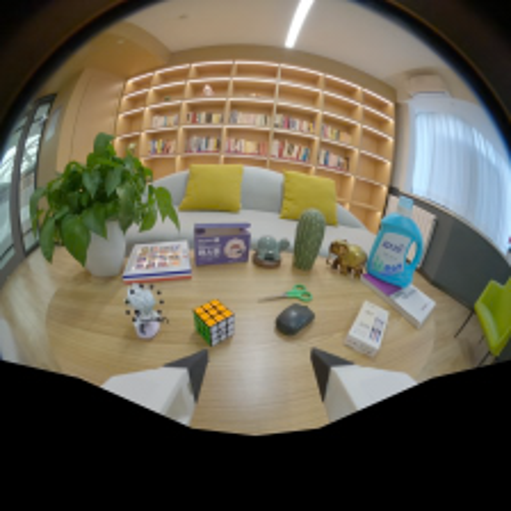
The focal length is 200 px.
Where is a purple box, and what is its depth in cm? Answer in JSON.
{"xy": [222, 245], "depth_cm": 55.3}
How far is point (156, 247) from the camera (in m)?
0.574
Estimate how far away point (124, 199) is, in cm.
32.2
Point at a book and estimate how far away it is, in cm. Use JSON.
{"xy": [158, 261], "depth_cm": 50.6}
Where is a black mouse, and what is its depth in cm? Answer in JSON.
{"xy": [295, 318], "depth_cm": 36.4}
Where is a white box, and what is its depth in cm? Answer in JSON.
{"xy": [368, 327], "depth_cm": 35.0}
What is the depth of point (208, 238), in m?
0.531
